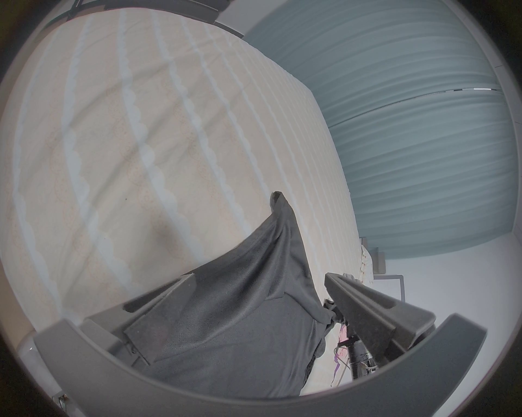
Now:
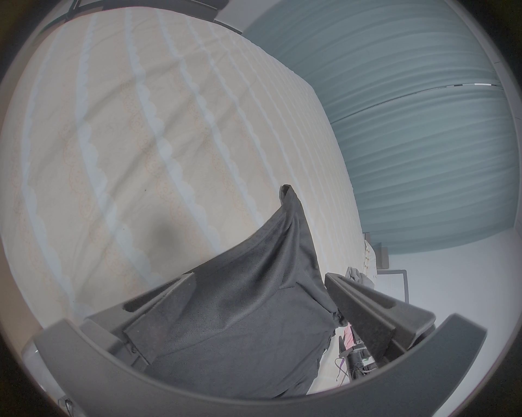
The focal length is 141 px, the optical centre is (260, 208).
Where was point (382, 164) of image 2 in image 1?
[379, 169]
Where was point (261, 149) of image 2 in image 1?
[252, 155]
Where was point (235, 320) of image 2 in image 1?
[217, 332]
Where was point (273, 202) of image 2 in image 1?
[263, 209]
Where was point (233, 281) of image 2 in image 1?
[217, 292]
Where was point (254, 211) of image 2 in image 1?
[241, 219]
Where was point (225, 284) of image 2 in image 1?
[207, 295]
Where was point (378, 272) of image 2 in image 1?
[375, 277]
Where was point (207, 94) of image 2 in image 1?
[196, 97]
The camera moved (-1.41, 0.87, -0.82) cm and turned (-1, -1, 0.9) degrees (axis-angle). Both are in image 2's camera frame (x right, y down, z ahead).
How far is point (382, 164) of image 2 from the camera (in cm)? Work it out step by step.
Match in image 1: (379, 169)
Lens distortion: too large to triangulate
Estimated depth ≈ 105.4 cm
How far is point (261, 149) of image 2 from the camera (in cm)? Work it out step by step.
Match in image 1: (252, 155)
Lens distortion: small
Without the rotation = (252, 155) rotated by (1, 1, -0.9) degrees = (254, 152)
Parallax in x = 254 - 261 = -7 px, too small to triangulate
Estimated depth ≈ 24.5 cm
